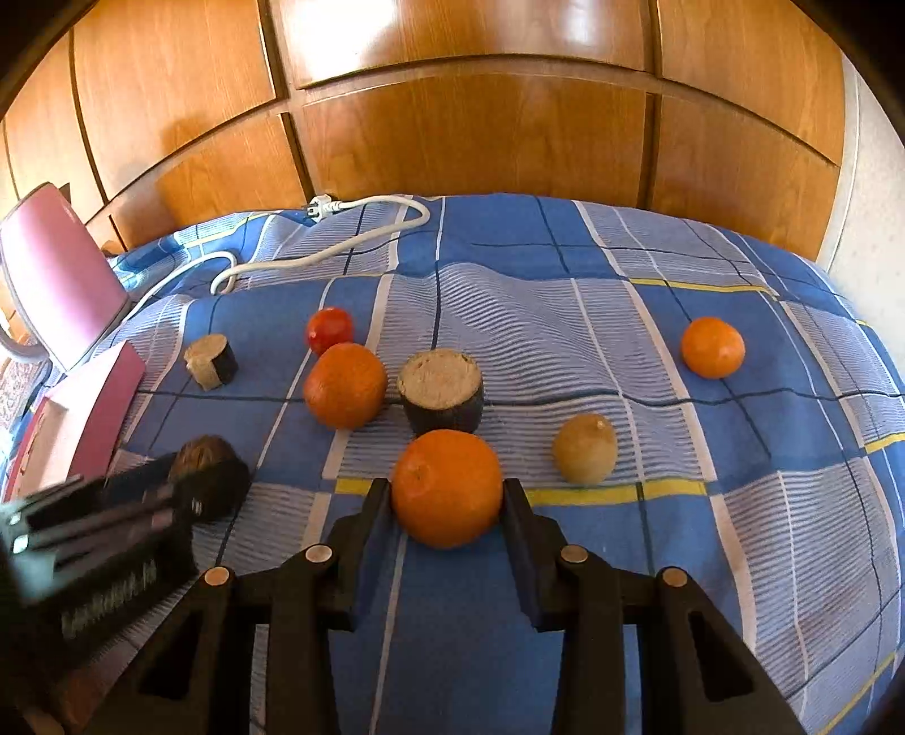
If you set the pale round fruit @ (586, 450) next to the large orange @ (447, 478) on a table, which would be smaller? pale round fruit
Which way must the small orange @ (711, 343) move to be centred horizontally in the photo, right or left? left
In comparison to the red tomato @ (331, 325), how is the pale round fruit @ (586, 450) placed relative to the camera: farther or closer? closer
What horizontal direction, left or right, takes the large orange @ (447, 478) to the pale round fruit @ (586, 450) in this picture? right
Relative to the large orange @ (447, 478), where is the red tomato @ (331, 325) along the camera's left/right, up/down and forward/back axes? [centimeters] left: 6.2; up: 6.2; forward: 7.6
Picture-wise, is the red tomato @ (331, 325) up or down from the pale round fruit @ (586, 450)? up
